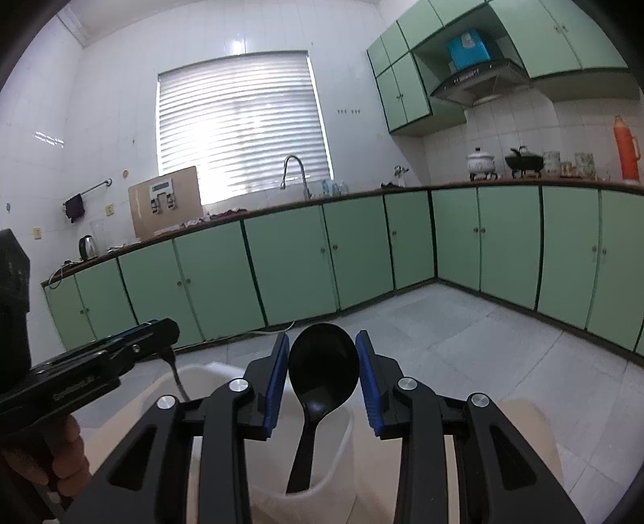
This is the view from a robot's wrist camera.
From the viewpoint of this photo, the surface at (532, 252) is 97.6 centimetres away.
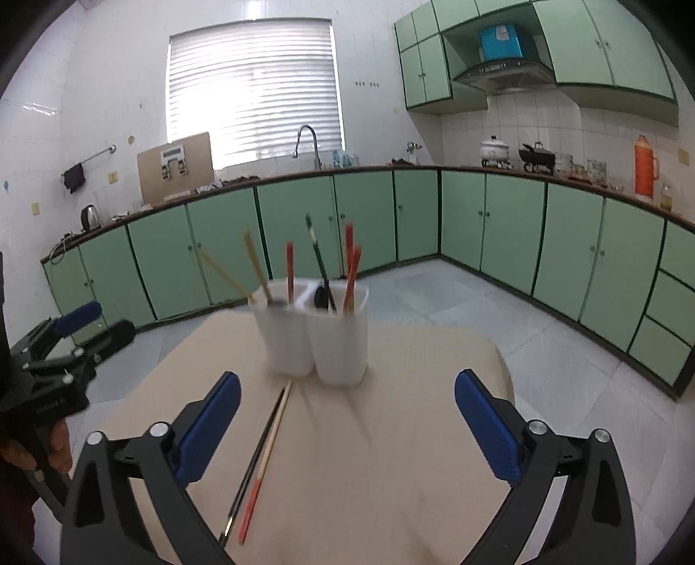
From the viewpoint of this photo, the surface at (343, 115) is 191.5 centimetres away.
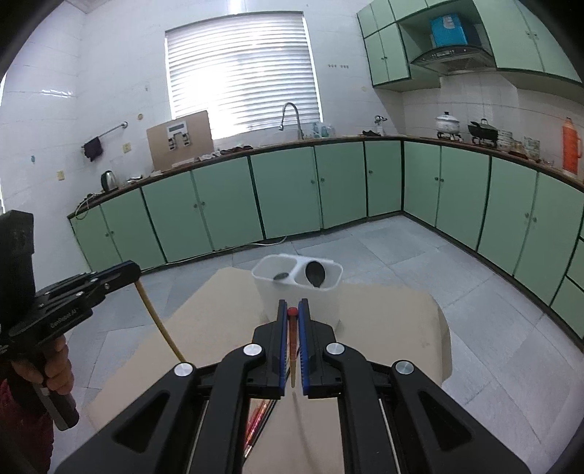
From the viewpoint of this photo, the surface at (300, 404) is 27.2 centimetres away.
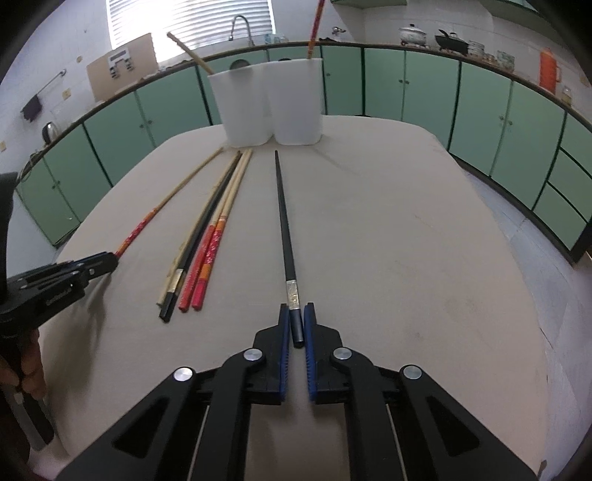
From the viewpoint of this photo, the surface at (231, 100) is 24.5 centimetres away.
